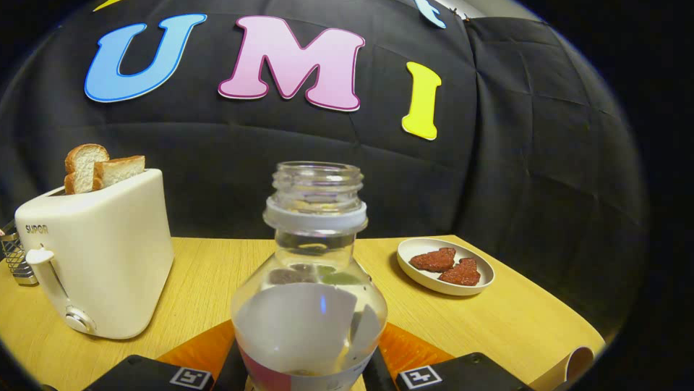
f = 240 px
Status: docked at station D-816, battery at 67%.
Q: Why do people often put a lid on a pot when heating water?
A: A lid traps heat and steam, so the water boils faster.
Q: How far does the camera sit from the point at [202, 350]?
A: 7.2 cm
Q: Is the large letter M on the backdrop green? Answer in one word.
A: No
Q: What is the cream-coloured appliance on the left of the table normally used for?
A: Toasting bread
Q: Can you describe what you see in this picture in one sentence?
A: A clear open bottle is held in front of me at a wooden table with a white toaster holding bread and a plate of reddish-brown food, before a black backdrop with colourful letters.
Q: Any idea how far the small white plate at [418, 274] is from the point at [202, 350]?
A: 30.7 cm
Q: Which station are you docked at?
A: Station D-816
